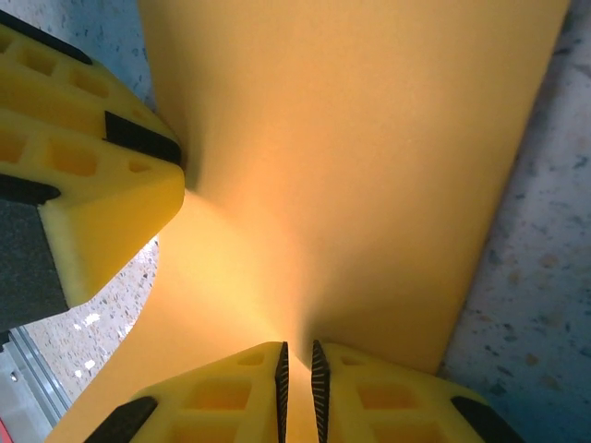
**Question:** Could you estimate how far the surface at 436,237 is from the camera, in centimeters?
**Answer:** 6.7 centimeters

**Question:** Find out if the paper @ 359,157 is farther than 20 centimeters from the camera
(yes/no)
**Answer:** no

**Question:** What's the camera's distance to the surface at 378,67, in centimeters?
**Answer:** 6.5 centimeters

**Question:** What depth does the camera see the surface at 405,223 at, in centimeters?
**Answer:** 7.0 centimeters

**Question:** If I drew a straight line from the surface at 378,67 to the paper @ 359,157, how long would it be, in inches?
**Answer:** 0.7 inches

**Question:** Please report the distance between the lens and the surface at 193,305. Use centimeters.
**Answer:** 12.6 centimeters

